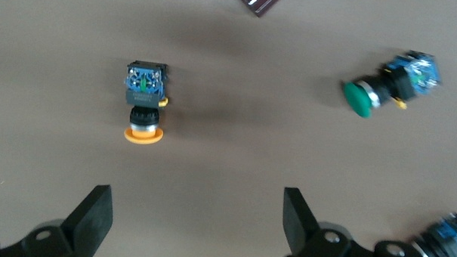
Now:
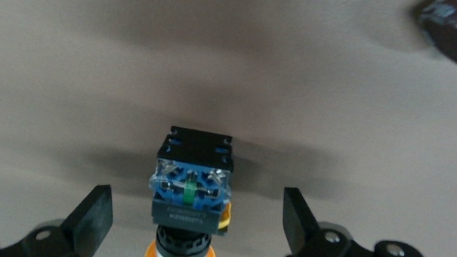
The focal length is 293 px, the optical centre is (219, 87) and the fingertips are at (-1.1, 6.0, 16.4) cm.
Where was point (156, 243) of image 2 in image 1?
[130, 119]
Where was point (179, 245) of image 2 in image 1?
[140, 115]
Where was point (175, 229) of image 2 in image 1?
[138, 107]
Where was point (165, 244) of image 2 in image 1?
[134, 116]
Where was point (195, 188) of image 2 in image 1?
[146, 82]
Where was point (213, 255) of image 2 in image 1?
[161, 130]
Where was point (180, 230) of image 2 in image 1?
[140, 107]
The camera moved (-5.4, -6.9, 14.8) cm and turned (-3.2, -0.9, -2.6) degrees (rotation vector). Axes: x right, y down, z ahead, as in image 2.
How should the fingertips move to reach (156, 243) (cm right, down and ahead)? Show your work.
Same point in image 1: (130, 119)
Lens distortion: small
Without the rotation = (130, 119) rotated by (3.2, 0.9, 2.6) degrees = (134, 98)
Parallax in y = 98 - 243 = -145 px
Pixels from centre = 98 - 87 = 11 px
Depth = (focal length * move down - pixels from centre * move ahead) / parallax = (293 * (-6.9) - 11 * 14.8) / (-145) = (-2021.7 - 162.8) / (-145) = -2184.5 / (-145) = 15.1 cm
Right of the camera = (x - centre x) * depth / focal length = (156 - 219) * 15.1 / 293 = -3.2 cm
Down from the camera = (y - centre y) * depth / focal length = (243 - 87) * 15.1 / 293 = 8.0 cm
Offset = (right, down, depth) - fingertips = (-3.2, 8.0, 15.1) - (-1.1, 6.0, 16.4) = (-2.1, 2.0, -1.3) cm
Would closing now pinch that exact spot? no
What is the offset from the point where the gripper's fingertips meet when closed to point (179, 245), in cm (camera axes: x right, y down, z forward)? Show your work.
Same point in image 1: (140, 115)
Lens distortion: small
Without the rotation = (140, 115) rotated by (3.2, 0.9, 2.6) degrees = (144, 95)
Parallax in y = 95 - 245 = -150 px
Pixels from centre = 95 - 87 = 8 px
Depth = (focal length * move down - pixels from centre * move ahead) / parallax = (293 * (-6.9) - 8 * 14.8) / (-150) = (-2021.7 - 118.4) / (-150) = -2140.1 / (-150) = 14.3 cm
Right of the camera = (x - centre x) * depth / focal length = (179 - 219) * 14.3 / 293 = -2.0 cm
Down from the camera = (y - centre y) * depth / focal length = (245 - 87) * 14.3 / 293 = 7.7 cm
Offset = (right, down, depth) - fingertips = (-2.0, 7.7, 14.3) - (-1.1, 6.0, 16.4) = (-0.9, 1.7, -2.1) cm
Would closing now pinch that exact spot? maybe
